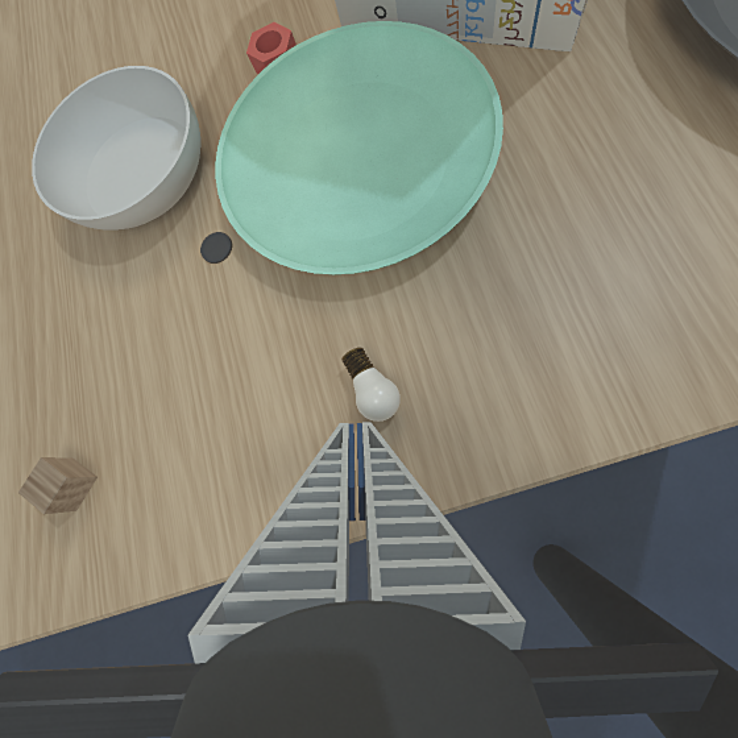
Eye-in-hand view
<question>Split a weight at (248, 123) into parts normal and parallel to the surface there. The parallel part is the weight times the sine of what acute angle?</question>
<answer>approx. 34°</answer>
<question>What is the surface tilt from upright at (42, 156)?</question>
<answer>approx. 6°</answer>
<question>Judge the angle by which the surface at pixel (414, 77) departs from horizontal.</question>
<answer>approx. 22°</answer>
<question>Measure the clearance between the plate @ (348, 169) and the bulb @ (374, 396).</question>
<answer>approx. 1.4 inches</answer>
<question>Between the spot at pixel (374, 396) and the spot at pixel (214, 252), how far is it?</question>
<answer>approx. 5.1 inches</answer>
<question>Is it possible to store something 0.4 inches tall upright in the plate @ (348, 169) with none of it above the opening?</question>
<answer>yes</answer>
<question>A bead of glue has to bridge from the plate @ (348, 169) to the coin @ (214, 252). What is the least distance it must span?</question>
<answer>approx. 0.6 inches</answer>
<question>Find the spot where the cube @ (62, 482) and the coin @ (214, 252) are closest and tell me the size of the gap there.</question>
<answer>approx. 5.0 inches</answer>
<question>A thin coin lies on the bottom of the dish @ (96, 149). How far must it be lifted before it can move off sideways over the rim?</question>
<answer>approx. 1.0 inches</answer>
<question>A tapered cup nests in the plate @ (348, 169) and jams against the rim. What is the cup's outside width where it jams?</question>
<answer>approx. 5.7 inches</answer>
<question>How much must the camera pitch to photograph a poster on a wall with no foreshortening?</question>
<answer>approx. 73°</answer>
